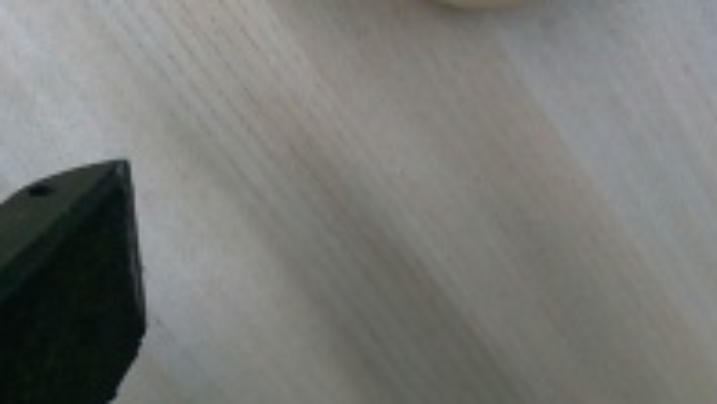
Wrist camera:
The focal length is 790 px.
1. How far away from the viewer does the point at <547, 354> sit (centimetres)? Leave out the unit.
14.9
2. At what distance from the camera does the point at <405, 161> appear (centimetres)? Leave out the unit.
14.1
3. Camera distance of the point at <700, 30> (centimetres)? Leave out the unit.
13.8
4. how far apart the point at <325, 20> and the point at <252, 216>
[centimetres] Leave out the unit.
3.7
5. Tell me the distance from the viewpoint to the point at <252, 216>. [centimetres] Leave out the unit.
14.1
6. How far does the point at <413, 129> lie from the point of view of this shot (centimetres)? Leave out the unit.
13.9
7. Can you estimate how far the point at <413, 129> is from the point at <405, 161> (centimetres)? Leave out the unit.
0.6
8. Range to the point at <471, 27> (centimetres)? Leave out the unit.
13.6
